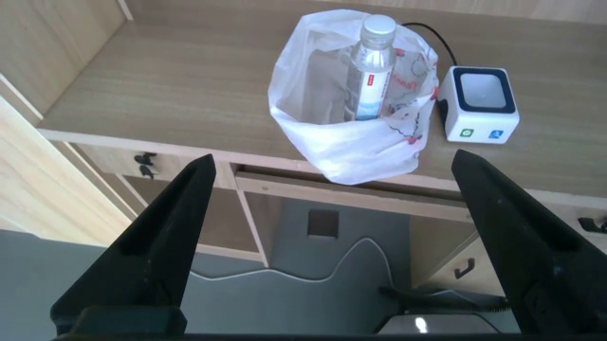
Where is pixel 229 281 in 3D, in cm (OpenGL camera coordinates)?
(-24.2, -34.9, -105.1)

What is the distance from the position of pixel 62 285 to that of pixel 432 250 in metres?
1.200

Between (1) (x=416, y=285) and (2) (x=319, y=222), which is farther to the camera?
(2) (x=319, y=222)

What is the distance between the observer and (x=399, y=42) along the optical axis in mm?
521

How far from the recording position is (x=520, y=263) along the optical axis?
3.49 inches

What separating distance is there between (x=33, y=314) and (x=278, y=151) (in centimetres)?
108.2

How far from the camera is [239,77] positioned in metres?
0.578

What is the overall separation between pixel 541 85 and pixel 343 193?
0.424 meters

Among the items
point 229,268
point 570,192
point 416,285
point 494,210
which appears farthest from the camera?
point 229,268

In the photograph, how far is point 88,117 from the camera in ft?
1.694

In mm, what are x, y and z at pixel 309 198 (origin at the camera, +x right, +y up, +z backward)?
(14, -39, -583)

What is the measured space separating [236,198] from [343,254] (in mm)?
419

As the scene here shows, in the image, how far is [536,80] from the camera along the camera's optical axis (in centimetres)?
58.8

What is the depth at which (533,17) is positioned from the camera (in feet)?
2.271

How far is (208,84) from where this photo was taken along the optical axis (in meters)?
0.566

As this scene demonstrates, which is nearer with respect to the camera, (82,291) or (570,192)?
(82,291)

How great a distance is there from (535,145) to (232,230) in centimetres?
81.5

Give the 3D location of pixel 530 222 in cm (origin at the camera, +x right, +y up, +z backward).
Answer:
(6.6, -1.3, -9.0)

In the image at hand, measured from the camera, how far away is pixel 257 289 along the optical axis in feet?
3.406

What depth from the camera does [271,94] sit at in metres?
0.418

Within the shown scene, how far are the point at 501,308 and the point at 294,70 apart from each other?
3.540ft

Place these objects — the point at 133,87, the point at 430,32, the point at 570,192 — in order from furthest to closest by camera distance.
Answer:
the point at 430,32
the point at 133,87
the point at 570,192

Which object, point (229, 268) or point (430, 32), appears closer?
point (430, 32)
